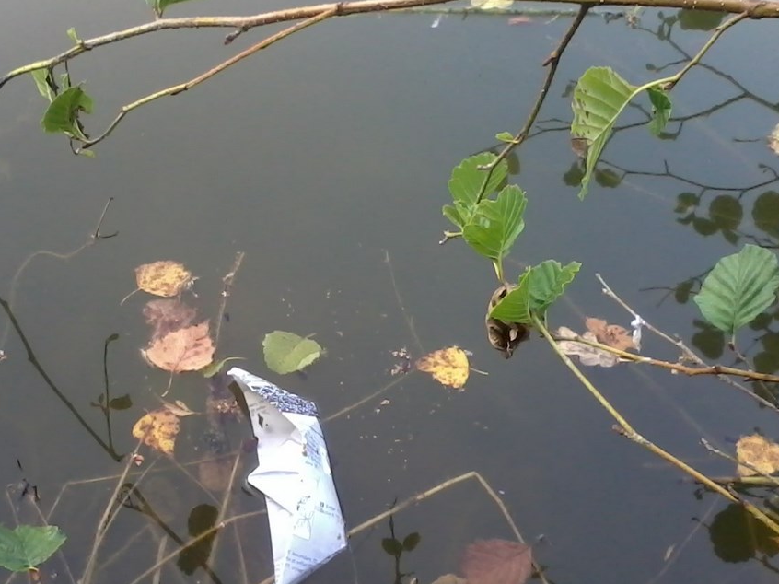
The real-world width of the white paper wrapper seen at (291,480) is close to 6.0 cm.
